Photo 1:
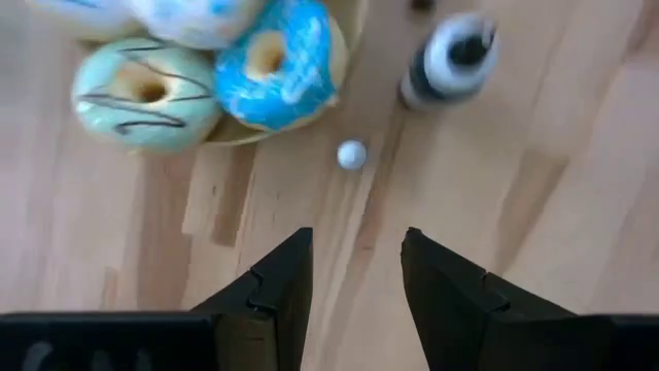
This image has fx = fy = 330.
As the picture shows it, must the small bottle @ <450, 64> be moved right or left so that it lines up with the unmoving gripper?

left

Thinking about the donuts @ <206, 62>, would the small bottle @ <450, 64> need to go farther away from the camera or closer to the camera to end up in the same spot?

farther

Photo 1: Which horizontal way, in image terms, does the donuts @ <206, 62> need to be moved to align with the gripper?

right

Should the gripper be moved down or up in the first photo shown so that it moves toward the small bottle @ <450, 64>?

up

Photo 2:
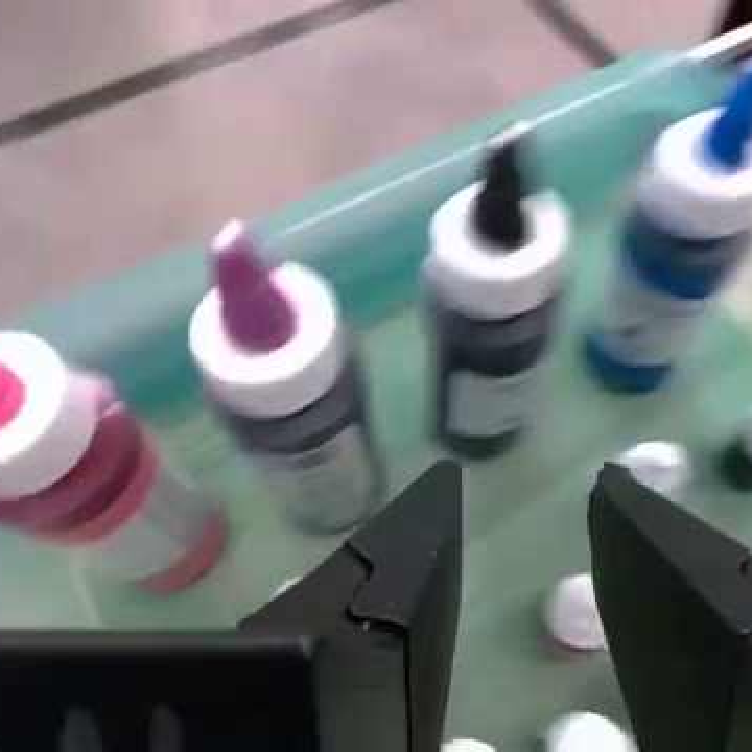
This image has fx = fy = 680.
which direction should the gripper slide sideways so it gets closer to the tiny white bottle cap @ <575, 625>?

right

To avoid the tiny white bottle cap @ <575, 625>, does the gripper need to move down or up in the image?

up

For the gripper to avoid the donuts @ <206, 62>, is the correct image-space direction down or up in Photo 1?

down

